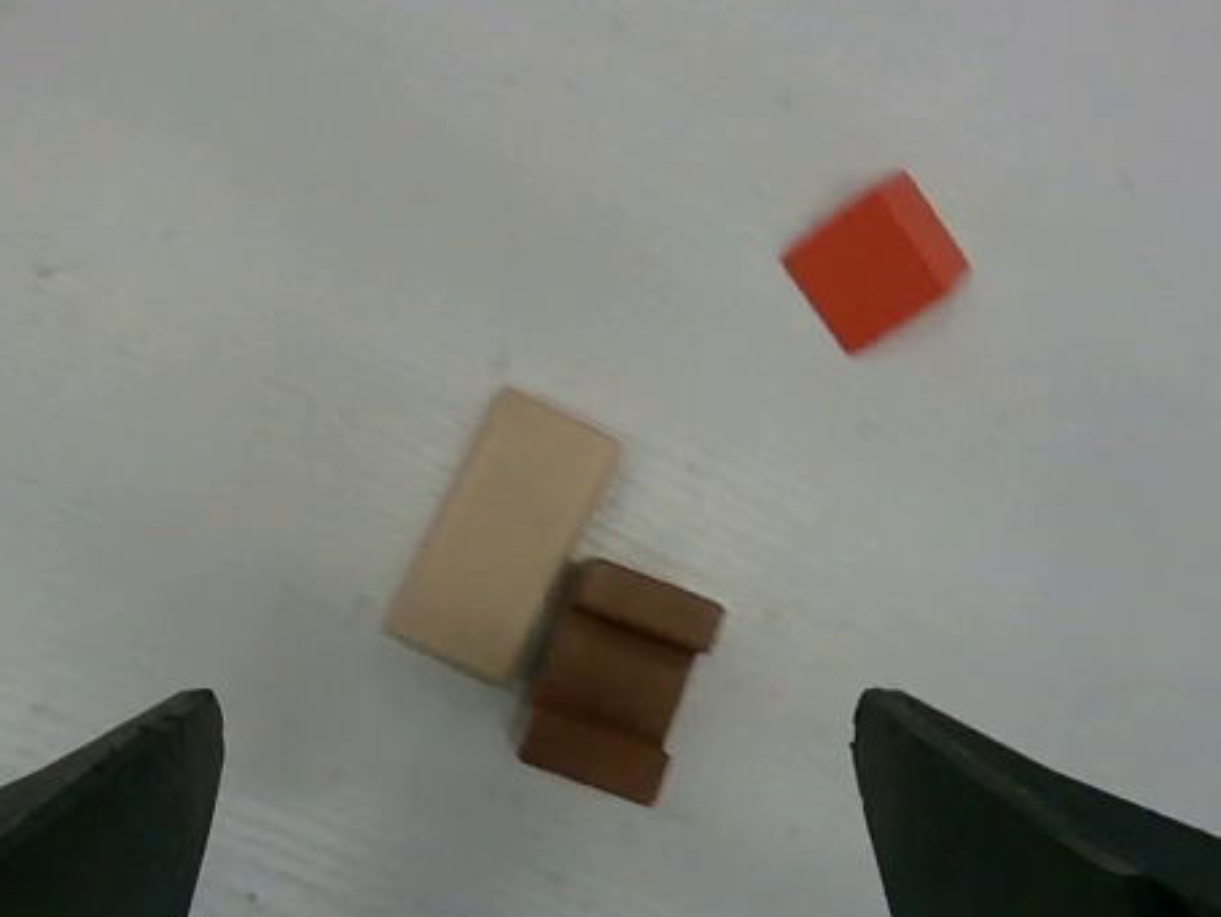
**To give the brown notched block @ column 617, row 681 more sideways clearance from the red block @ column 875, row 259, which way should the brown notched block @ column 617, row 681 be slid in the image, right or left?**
left

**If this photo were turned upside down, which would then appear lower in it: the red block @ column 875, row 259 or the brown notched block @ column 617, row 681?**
the red block

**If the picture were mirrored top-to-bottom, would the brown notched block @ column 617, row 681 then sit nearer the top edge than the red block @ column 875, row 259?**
yes

